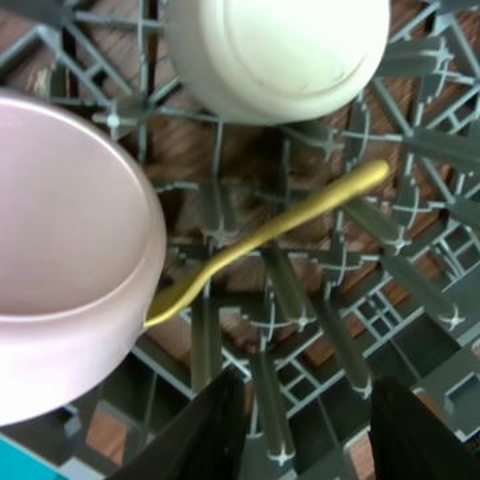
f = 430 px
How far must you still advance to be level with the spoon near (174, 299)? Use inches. Approx. 4.9 in.
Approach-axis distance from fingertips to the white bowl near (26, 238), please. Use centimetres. Approx. 4.5 cm.
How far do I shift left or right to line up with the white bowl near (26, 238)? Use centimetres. Left: 8.4 cm.
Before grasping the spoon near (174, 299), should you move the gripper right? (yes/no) No.
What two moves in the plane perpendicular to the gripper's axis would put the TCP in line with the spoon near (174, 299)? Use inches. Left: 2.8 in / down: 2.1 in.
